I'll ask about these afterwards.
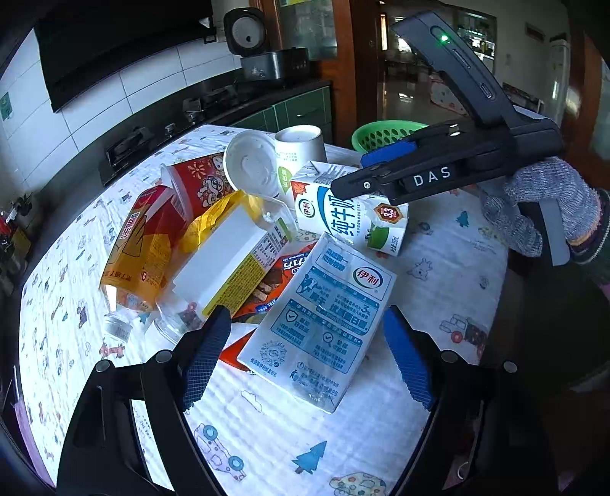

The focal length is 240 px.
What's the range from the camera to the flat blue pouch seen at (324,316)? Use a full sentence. The flat blue pouch seen at (324,316) is at a depth of 13.8 cm.
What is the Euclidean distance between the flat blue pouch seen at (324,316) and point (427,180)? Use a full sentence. The Euclidean distance from the flat blue pouch seen at (324,316) to point (427,180) measures 9.8 cm.
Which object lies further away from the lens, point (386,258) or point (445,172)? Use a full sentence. Of point (386,258) and point (445,172), the one farther from the camera is point (386,258).
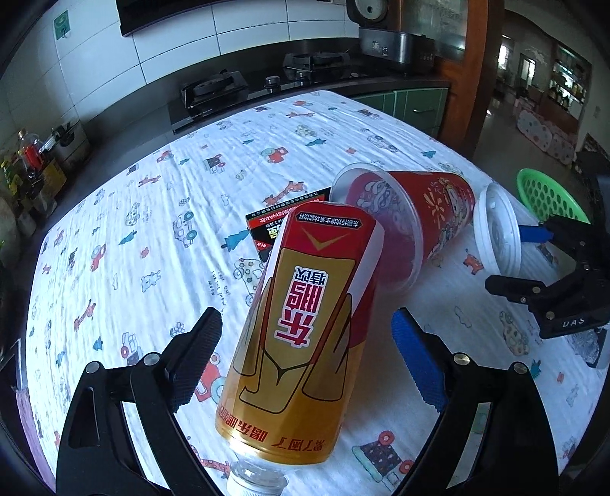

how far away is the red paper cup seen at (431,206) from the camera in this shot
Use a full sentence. The red paper cup seen at (431,206) is at a depth of 12.8 cm.
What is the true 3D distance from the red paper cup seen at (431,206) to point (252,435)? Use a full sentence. From the red paper cup seen at (431,206) to point (252,435) it is 15.2 cm.
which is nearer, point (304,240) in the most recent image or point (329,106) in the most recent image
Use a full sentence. Of the two, point (304,240) in the most recent image and point (329,106) in the most recent image, the one nearest the camera is point (304,240) in the most recent image.
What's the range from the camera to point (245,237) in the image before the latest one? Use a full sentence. From the lens, point (245,237) in the image before the latest one is about 20.9 cm away.
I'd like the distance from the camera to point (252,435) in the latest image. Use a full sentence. The depth at point (252,435) in the latest image is 7.2 cm.
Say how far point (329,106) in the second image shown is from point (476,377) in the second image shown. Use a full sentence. Between point (329,106) in the second image shown and point (476,377) in the second image shown, the distance is 47.7 cm.
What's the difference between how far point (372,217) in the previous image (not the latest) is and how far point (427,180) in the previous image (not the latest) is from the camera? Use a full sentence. How much farther point (372,217) in the previous image (not the latest) is than point (427,180) in the previous image (not the latest) from the camera: 8.7 cm.
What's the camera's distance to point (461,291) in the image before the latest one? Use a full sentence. Point (461,291) in the image before the latest one lies at roughly 18.2 cm from the camera.
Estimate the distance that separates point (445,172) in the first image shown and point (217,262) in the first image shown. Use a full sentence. Point (217,262) in the first image shown lies at a distance from point (445,172) in the first image shown of about 18.4 cm.
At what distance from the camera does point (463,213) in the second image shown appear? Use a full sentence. Point (463,213) in the second image shown sits 15.2 cm from the camera.
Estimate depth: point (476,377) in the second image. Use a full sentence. The range from the camera to point (476,377) in the second image is 5.5 cm.
